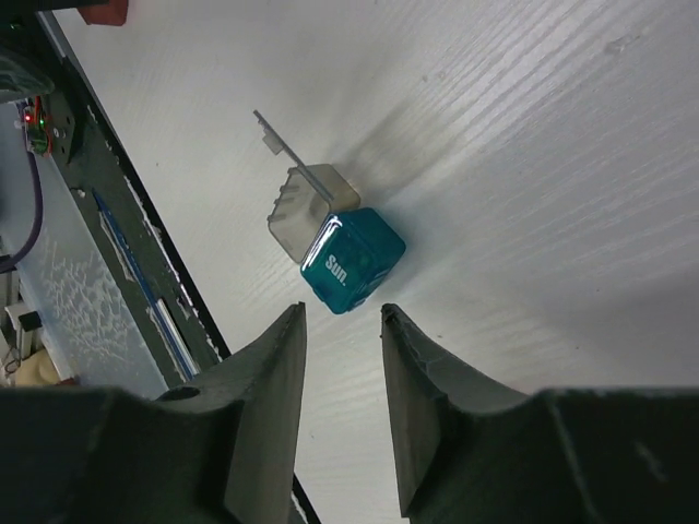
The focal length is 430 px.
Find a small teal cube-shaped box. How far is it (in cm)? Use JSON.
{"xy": [355, 250], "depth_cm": 16.3}
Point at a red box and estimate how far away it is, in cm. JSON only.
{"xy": [113, 16], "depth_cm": 26.3}
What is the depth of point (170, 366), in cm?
36.8
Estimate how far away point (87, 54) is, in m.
0.32
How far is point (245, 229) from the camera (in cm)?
24.7
